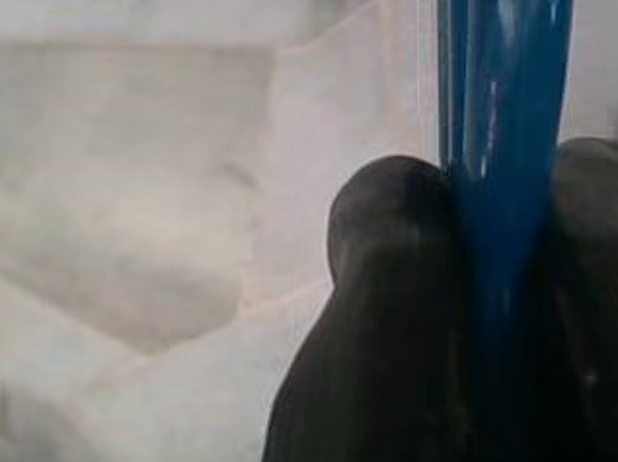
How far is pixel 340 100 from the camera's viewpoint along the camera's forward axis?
2.063 feet

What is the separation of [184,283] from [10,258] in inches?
6.06

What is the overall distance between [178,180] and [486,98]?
2.037 feet

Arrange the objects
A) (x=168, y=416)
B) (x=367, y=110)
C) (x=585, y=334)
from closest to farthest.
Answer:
(x=585, y=334)
(x=367, y=110)
(x=168, y=416)

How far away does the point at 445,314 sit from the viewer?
6.4 cm

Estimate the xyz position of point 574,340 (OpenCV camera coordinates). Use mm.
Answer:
(21, 9, 63)

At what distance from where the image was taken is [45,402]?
75.6 cm

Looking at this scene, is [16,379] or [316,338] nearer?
[316,338]

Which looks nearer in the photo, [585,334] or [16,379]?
[585,334]

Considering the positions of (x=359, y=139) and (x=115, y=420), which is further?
(x=115, y=420)

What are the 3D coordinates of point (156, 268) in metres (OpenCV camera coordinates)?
(-0.126, 0.030, 0.701)

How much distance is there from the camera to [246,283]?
68.8 centimetres

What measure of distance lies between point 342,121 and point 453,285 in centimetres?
57.3

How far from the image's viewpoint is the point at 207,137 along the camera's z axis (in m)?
0.659

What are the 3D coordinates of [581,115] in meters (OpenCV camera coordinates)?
(0.210, -0.088, 0.586)

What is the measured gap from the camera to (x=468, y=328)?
0.217 ft

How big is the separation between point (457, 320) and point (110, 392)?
71.2 centimetres

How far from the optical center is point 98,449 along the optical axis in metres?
0.755

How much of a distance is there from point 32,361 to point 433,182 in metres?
0.725

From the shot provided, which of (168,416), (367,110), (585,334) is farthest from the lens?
(168,416)

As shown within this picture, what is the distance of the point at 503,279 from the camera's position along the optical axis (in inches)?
2.82

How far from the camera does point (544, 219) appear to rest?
0.072 meters

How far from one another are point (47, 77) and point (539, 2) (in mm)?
663
